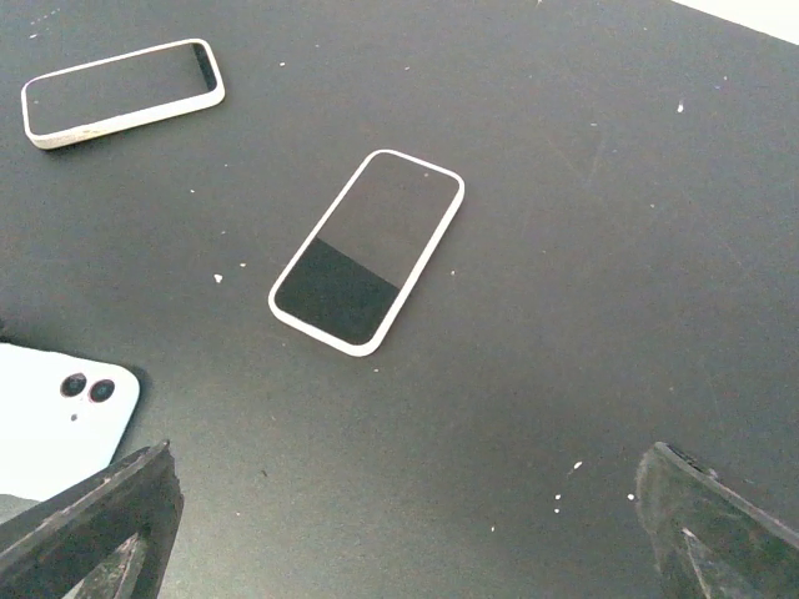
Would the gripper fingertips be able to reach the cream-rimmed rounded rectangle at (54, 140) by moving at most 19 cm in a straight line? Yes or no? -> No.
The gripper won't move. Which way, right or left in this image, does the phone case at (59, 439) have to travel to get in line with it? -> Right.
